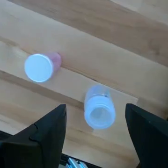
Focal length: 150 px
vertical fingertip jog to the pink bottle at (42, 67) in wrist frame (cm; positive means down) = -2.0
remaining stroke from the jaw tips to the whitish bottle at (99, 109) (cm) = 3.6
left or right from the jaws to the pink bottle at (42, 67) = left
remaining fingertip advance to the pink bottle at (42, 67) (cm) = 4.2
